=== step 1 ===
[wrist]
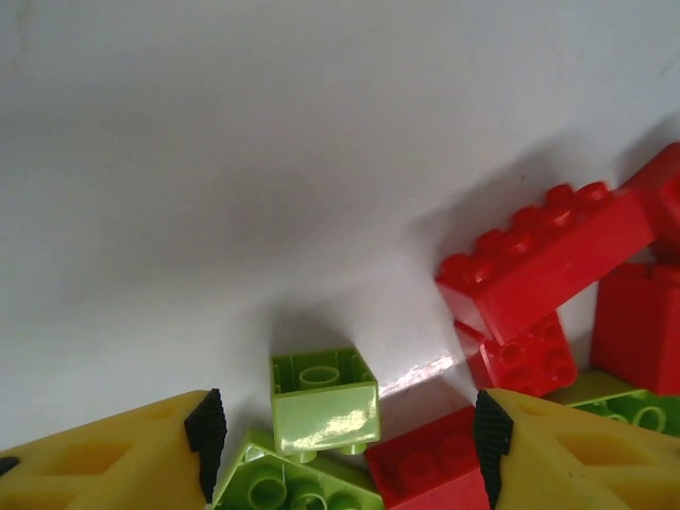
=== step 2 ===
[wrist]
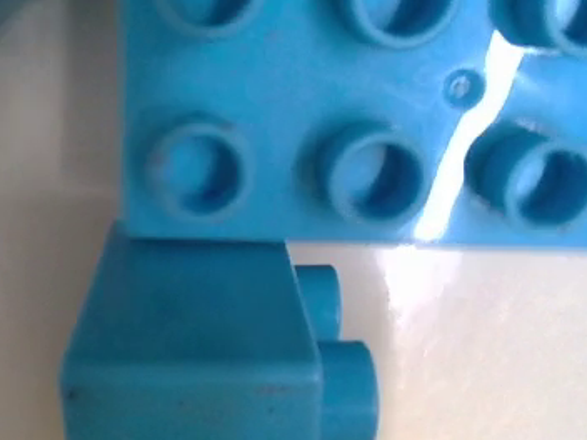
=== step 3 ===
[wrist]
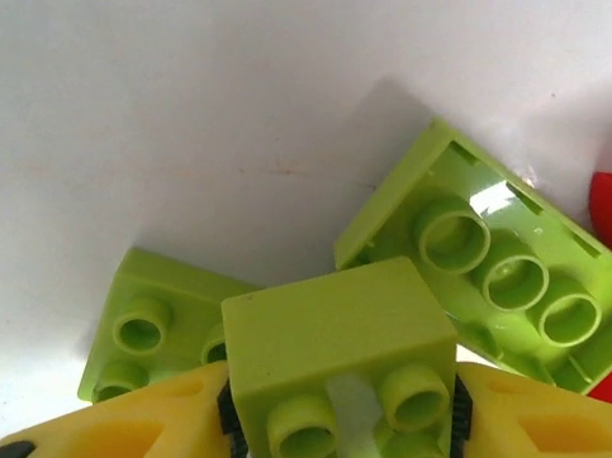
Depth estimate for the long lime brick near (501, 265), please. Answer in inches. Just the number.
3.6
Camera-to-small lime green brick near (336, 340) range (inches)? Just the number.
2.9
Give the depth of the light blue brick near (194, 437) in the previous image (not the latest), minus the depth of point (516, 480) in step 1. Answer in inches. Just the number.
-1.0
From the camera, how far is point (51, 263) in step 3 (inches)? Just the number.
3.9
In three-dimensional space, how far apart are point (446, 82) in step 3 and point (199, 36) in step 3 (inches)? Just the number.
1.7
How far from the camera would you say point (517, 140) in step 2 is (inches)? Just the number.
2.5
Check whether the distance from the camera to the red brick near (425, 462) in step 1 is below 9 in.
Yes.
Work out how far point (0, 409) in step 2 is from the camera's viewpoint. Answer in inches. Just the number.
3.4
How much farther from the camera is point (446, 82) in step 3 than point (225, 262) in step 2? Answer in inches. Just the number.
1.1
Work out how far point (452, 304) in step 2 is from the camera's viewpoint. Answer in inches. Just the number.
3.6
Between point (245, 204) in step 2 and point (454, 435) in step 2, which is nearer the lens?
point (245, 204) in step 2
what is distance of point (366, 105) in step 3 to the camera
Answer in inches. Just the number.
3.5
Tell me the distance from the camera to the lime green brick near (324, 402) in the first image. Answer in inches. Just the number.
4.8
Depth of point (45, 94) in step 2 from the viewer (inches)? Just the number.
3.0
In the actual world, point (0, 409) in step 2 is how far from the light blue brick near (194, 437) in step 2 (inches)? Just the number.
2.2
